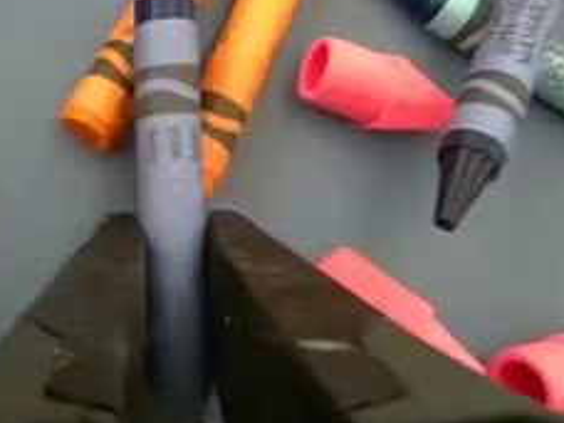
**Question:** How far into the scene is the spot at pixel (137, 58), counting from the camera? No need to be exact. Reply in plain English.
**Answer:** The spot at pixel (137, 58) sits 104 mm from the camera.

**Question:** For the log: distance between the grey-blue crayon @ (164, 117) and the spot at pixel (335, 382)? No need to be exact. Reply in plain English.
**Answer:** The actual distance between the grey-blue crayon @ (164, 117) and the spot at pixel (335, 382) is close to 47 mm.

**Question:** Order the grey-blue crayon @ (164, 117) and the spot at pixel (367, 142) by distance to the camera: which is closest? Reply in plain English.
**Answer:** In the depth comparison of the grey-blue crayon @ (164, 117) and the spot at pixel (367, 142), the closer one is the grey-blue crayon @ (164, 117).

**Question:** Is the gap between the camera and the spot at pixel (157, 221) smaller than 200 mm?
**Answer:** yes

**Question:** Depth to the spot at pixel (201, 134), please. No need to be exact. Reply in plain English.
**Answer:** From the viewpoint of this photo, the spot at pixel (201, 134) is 106 mm away.

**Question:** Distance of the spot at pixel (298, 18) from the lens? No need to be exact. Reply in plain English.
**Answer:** Along the camera's viewing axis, the spot at pixel (298, 18) is 128 mm out.

